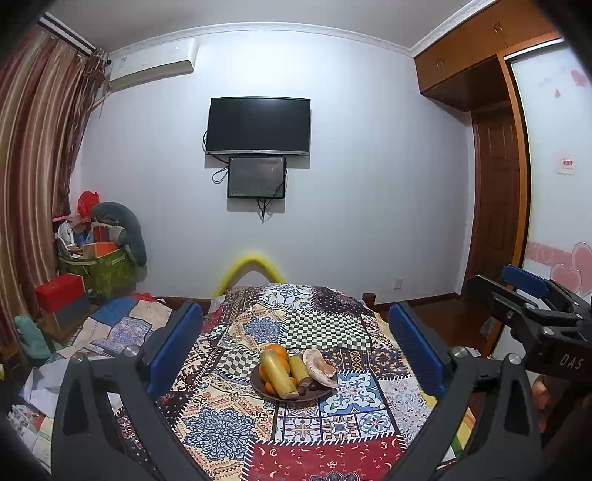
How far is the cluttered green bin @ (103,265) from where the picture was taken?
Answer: 1.11 meters
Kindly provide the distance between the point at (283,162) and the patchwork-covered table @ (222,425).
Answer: 1.49 meters
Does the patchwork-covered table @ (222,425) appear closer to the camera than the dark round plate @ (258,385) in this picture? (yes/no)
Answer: Yes
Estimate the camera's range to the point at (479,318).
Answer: 1.59 meters
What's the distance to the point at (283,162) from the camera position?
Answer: 1.51 meters
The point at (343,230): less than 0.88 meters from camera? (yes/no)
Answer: No
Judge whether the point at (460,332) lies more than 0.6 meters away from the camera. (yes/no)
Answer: Yes
